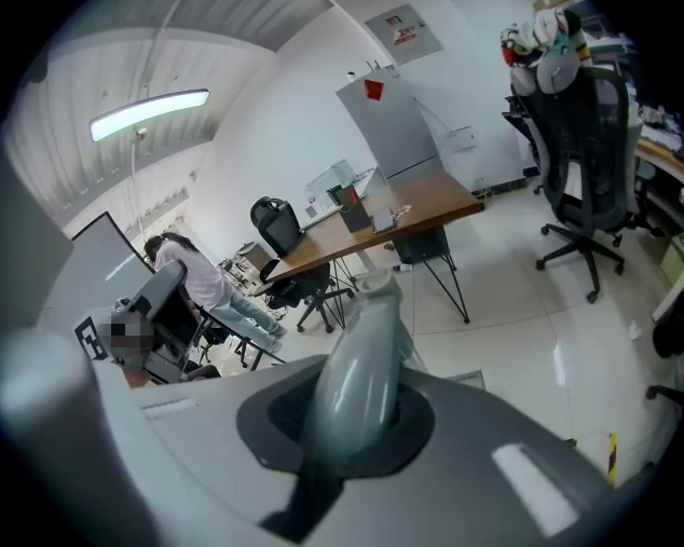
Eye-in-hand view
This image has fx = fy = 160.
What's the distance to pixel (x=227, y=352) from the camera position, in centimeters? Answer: Approximately 213.9 cm.
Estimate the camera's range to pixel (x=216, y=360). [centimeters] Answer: It's about 214.3 cm away.
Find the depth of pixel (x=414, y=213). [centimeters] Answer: About 48.1 cm from the camera.
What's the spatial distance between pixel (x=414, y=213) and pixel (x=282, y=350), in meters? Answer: Somewhere around 1.663 m.
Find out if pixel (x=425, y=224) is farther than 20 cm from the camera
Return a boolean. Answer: True
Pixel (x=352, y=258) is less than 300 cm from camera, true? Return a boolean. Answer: True
